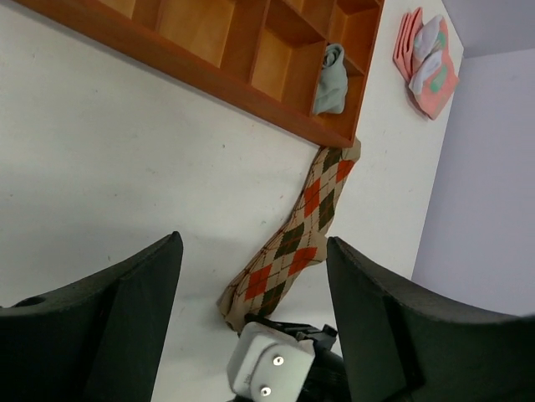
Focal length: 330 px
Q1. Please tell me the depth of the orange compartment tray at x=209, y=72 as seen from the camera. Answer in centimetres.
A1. approx. 24.4 centimetres

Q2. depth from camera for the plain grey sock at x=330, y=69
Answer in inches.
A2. approx. 12.9 inches

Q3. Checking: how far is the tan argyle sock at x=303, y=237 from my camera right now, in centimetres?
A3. approx. 40.5 centimetres

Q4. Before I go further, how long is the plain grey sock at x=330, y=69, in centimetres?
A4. approx. 7.1 centimetres

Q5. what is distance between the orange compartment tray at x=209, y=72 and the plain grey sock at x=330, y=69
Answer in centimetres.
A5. approx. 14.0 centimetres

